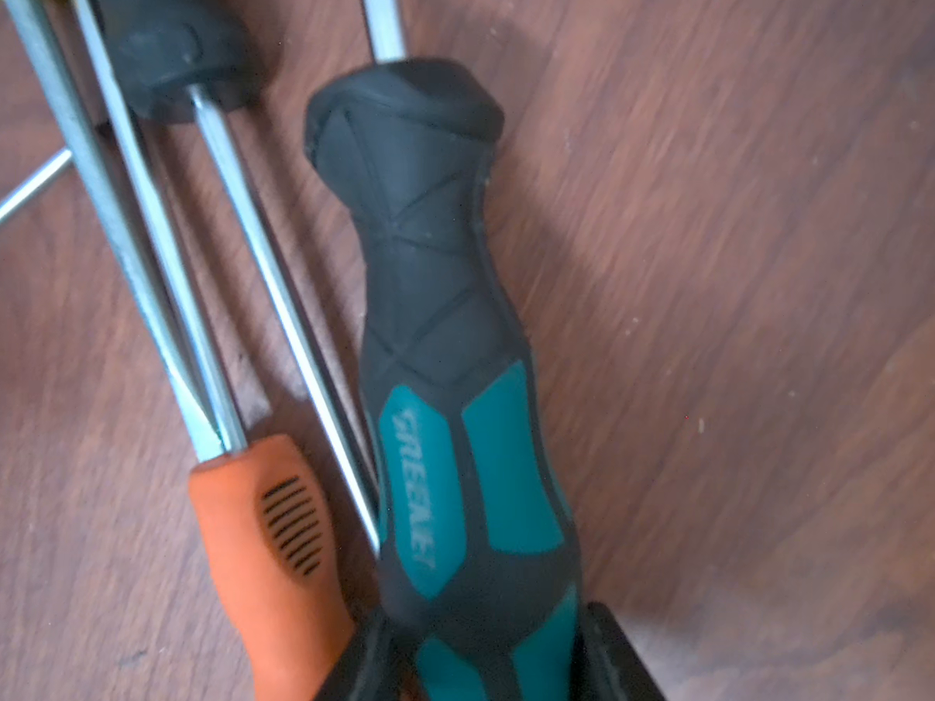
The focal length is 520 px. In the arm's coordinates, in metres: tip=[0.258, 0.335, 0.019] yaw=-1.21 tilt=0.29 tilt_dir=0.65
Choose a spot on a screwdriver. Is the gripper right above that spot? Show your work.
Screwdriver: pixel (481, 576)
Spot straight below the gripper: (494, 639)
Offset right in the image ~ -0.001 m
Offset up in the image ~ 0.023 m
Image right, in the arm's axes = (cos(yaw), sin(yaw)) = (cos(-1.21), sin(-1.21)) = (0.353, -0.936)
Image up, in the arm's axes = (-sin(yaw), cos(yaw)) = (0.936, 0.353)
Move = offset right * image right + offset up * image up = -0.001 * (0.353, -0.936) + 0.023 * (0.936, 0.353) = (0.021, 0.009) m
New position = tip + move = (0.258, 0.335) + (0.021, 0.009) = (0.279, 0.344) m
Distance to move = sqrt(0.021**2 + 0.009**2) = 0.023 m
Lined up (within 0.02 m)? 0.023 >= 0.02, so no
